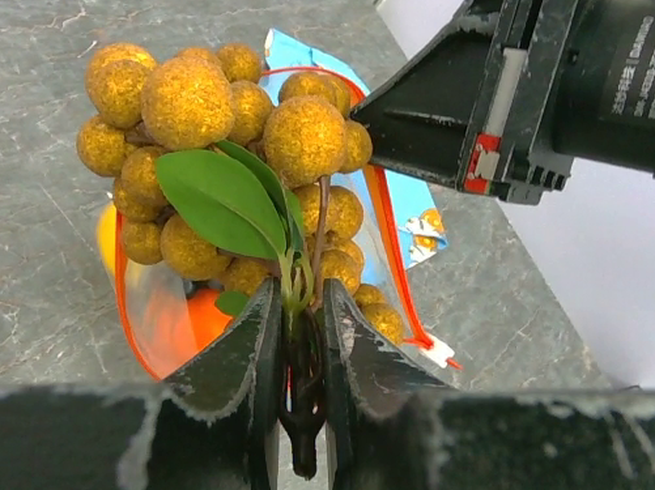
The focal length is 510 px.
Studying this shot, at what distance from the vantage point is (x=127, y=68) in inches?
5.86

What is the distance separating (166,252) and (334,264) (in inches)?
2.11

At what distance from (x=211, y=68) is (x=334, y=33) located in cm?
64.9

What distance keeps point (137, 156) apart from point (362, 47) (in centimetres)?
66.7

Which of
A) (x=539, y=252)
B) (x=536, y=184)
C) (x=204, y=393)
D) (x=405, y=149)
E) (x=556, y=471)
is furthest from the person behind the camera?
(x=539, y=252)

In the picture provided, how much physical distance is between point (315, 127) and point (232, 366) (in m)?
0.08

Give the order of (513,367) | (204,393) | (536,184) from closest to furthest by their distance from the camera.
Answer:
(204,393) → (536,184) → (513,367)

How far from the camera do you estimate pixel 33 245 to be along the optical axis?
375 millimetres

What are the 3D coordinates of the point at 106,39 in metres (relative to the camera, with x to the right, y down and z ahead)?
(-0.227, -0.211, 0.507)

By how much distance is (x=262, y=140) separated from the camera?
15.6cm

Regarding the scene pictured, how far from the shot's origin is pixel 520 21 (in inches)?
6.77

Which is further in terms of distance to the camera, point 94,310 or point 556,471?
point 94,310

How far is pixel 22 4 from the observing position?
1.558 feet

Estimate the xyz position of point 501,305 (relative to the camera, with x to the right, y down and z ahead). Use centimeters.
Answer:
(20.8, 7.2, 61.9)

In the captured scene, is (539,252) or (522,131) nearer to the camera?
(522,131)

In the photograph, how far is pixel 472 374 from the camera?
54.1 centimetres

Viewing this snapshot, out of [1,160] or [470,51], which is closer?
[470,51]

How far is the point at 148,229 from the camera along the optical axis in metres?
0.17

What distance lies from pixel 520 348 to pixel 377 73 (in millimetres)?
420

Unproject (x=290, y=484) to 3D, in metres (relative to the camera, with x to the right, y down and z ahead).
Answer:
(-0.028, 0.180, 0.390)

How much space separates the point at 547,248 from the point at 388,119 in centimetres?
56.8

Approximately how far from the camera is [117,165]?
0.16m

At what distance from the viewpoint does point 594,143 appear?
0.561 ft
